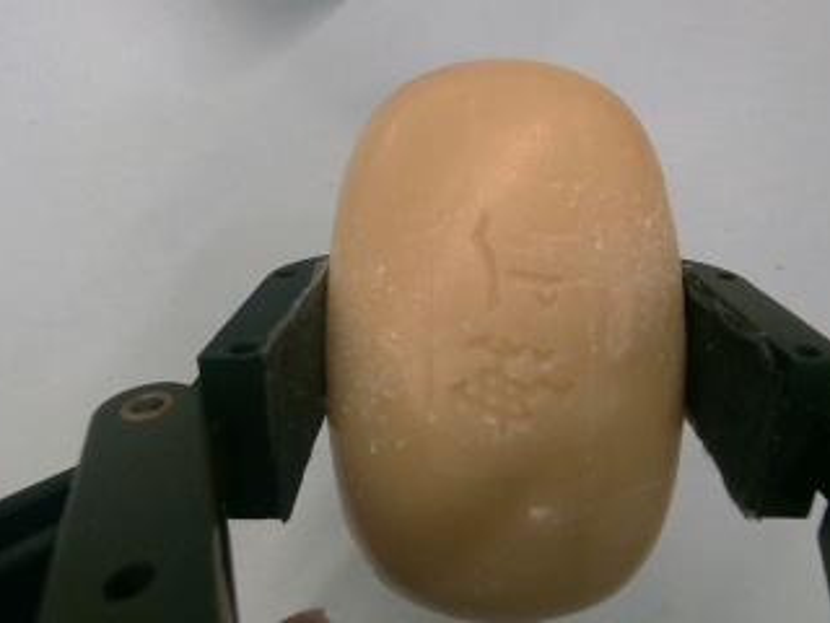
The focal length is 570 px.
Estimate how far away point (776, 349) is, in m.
0.074
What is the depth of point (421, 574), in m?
0.081
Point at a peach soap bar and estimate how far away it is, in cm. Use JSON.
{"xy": [507, 330], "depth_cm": 7.7}
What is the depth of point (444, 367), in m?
0.078
